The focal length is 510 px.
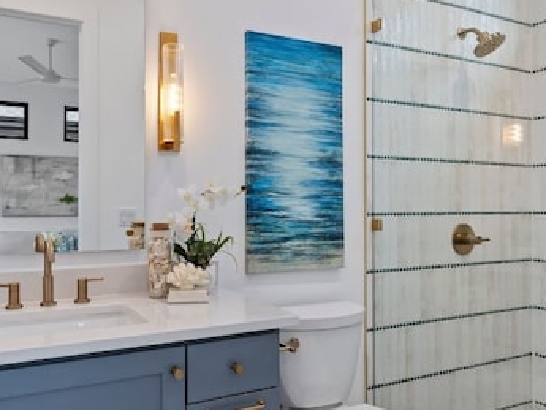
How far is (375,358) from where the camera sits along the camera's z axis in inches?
92.0

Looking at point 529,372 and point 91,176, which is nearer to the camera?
point 91,176

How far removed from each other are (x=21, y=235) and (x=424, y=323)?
5.58 ft

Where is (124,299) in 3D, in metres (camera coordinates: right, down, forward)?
(-0.51, 0.32, 1.67)

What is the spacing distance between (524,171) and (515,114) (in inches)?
9.0

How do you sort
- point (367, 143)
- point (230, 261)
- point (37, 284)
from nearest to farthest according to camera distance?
point (37, 284) < point (230, 261) < point (367, 143)

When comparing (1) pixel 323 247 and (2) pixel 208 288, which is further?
(1) pixel 323 247

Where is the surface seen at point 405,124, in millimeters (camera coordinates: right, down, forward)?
(579, -356, 2335)

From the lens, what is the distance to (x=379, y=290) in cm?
237

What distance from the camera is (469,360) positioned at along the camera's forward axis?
86.9 inches

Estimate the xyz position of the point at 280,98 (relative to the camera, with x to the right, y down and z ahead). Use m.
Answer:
(0.02, -0.43, 2.10)

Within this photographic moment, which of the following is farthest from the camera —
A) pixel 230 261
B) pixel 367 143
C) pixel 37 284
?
pixel 367 143

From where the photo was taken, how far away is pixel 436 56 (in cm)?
226

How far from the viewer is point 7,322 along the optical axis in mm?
1419

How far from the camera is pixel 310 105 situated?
86.0 inches

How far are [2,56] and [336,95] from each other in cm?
133

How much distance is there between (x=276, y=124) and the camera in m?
2.09

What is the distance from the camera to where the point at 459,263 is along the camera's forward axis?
2.23m

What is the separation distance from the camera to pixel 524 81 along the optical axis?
2.09 metres

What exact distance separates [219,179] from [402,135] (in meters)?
0.89

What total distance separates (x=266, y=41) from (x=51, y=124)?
36.1 inches

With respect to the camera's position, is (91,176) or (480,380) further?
(480,380)

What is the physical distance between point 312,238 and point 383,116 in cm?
67
